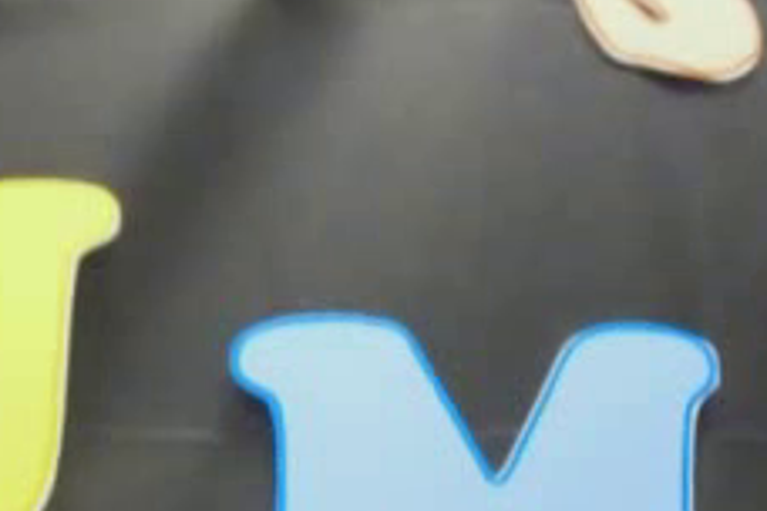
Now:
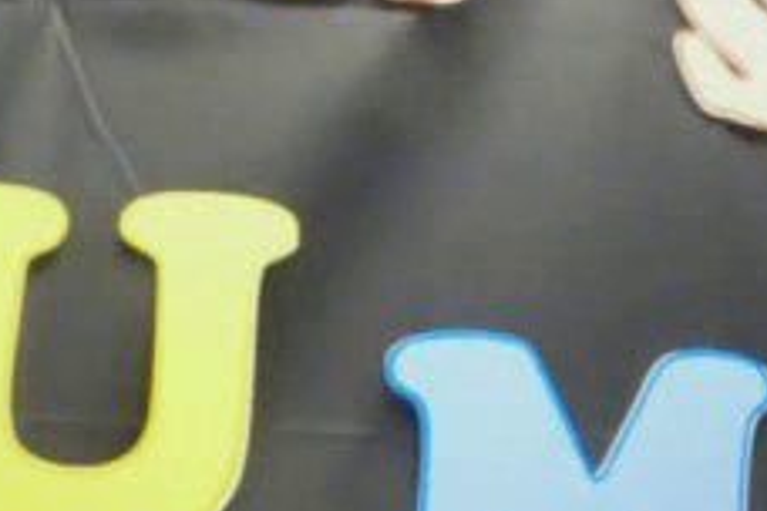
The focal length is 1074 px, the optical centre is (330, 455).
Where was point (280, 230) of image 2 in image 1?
[100, 214]
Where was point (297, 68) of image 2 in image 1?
[136, 48]
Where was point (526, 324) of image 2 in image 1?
[401, 306]
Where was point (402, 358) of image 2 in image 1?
[250, 349]
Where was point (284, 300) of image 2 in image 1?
[111, 292]
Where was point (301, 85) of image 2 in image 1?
[139, 65]
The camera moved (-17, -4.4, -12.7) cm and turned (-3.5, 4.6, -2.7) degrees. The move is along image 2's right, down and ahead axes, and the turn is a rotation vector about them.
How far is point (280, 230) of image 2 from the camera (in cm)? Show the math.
In image 1: (100, 214)
Lens distortion: too large to triangulate
Depth by eye ≈ 86.8 cm
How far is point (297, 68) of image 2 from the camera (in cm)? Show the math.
In image 1: (136, 48)
Lens distortion: too large to triangulate
Depth by eye ≈ 89.0 cm
